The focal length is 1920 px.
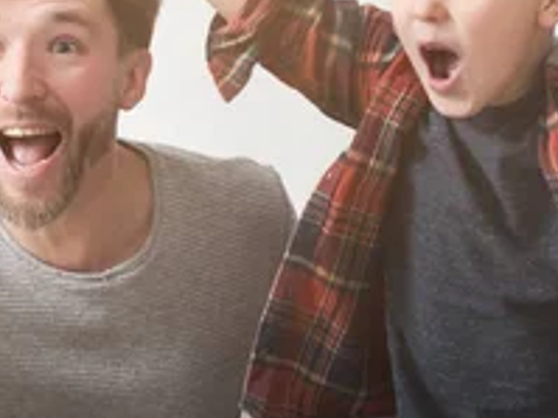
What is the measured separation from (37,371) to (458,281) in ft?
1.39

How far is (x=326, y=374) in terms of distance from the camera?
5.48ft

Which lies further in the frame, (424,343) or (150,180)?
(150,180)

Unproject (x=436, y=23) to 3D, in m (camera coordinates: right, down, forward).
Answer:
(0.12, -0.14, 1.51)

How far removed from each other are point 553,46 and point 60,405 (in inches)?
22.1

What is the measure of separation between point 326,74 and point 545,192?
22 cm

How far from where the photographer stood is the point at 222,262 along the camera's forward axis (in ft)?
6.12

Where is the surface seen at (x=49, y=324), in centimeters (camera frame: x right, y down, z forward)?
(-21, 11, 178)

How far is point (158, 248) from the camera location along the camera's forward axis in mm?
1835

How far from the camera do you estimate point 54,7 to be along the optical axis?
176 centimetres

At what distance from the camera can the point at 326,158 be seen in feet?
9.83

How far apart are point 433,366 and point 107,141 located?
399 mm

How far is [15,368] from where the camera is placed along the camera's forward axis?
1.77 m

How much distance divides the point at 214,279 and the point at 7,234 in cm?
21

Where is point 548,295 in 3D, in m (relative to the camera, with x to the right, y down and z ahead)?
(0.22, 0.07, 1.56)

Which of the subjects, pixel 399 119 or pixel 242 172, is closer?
pixel 399 119

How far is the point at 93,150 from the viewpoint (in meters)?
1.78

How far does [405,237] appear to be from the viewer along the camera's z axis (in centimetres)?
163

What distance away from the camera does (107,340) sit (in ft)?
5.89

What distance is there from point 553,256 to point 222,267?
410 millimetres
